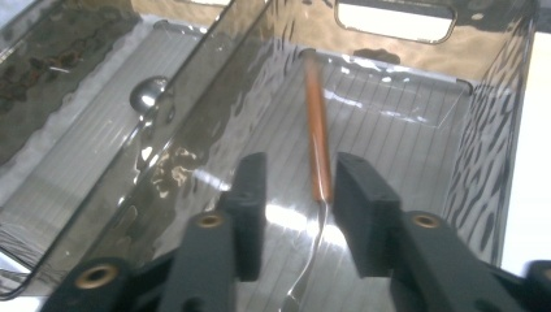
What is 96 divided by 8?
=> It's 12.
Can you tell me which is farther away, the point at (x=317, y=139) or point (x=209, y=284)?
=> The point at (x=317, y=139), by depth.
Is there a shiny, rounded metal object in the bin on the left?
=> Yes, there is.
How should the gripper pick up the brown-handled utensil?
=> Close the jaws gently around the brown handle and lift it straight up, clear of the bin's sides.
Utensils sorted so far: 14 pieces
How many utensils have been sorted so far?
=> So far, 14 pieces have been sorted.
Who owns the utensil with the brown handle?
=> Can't tell from the photo.
